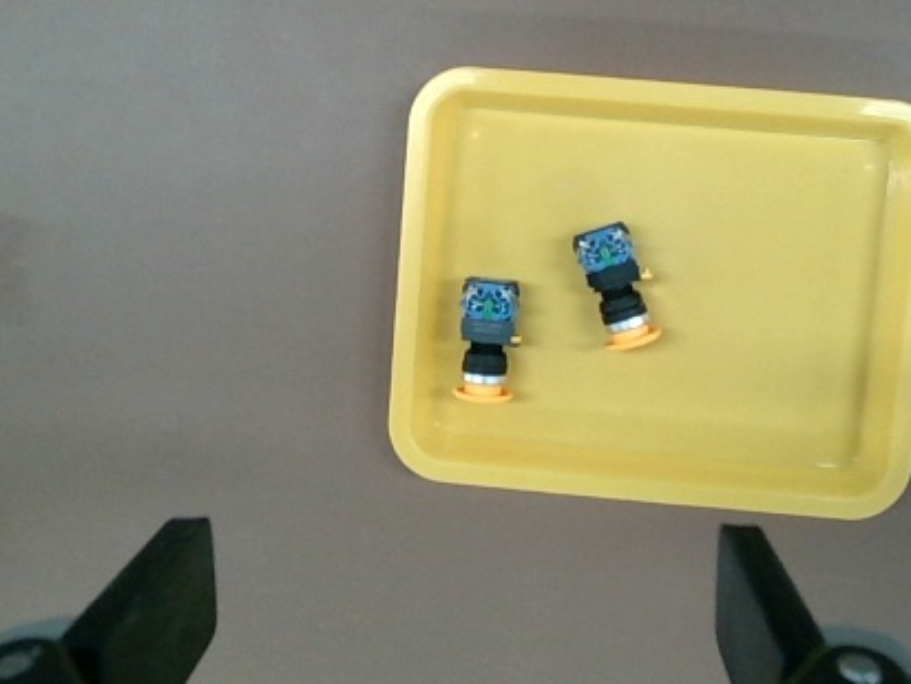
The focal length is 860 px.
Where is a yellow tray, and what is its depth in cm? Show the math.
Location: (779, 209)
Edge pixels: (648, 500), (682, 85)
Span in pixels = √((682 - 648)² + (500 - 85)²) = 416 px
Actual span ≈ 26.5 cm
Depth = focal length × actual span / span in pixels = 860 × 26.5 / 416 = 54.8 cm
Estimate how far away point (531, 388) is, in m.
0.573
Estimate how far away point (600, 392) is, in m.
0.571
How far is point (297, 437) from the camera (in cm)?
58.5
